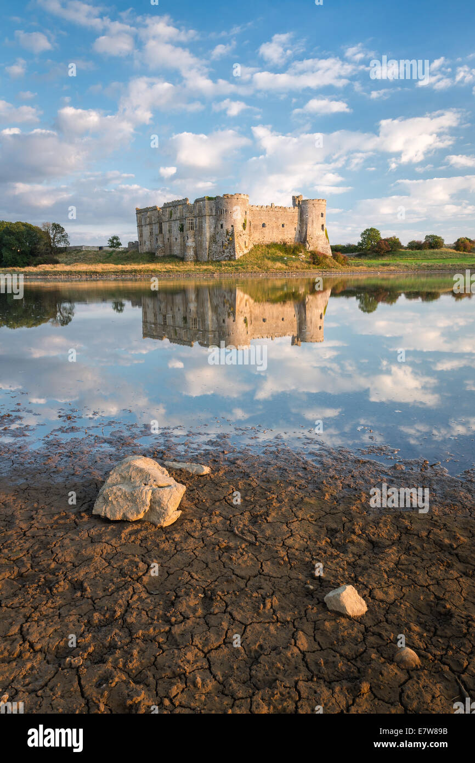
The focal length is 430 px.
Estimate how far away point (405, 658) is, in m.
3.62
